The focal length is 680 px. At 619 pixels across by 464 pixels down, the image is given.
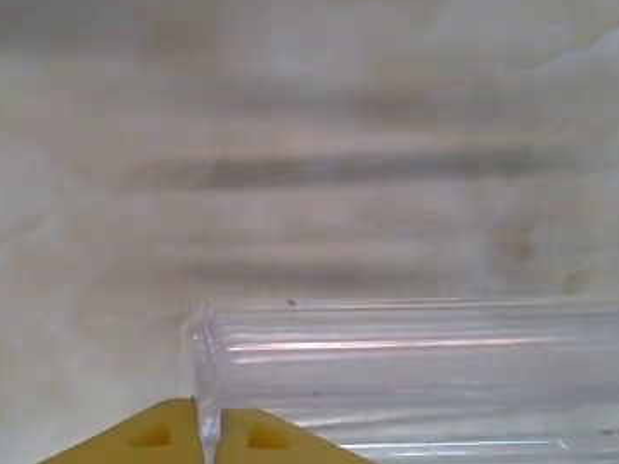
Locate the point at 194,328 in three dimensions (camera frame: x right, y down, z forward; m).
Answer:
(-0.029, 0.024, 0.171)

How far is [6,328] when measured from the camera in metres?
0.160

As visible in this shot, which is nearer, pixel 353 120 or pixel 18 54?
pixel 18 54

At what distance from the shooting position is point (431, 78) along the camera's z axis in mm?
171

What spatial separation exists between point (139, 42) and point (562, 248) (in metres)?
0.121

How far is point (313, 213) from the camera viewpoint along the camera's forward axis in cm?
17.2

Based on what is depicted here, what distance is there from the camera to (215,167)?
6.42 inches

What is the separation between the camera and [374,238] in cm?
17.7

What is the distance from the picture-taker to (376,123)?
0.170m

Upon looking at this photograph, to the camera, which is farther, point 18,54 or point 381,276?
point 381,276

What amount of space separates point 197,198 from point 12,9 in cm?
6.1

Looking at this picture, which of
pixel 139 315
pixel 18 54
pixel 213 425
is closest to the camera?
pixel 213 425

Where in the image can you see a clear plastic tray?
[440,354]

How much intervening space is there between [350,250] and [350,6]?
6.0cm

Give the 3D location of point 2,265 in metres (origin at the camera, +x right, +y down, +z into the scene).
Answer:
(-0.074, 0.008, 0.156)

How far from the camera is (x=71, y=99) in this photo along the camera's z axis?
15.1 centimetres

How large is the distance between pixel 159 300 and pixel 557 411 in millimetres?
105

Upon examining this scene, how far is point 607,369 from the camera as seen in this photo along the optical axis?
0.610ft
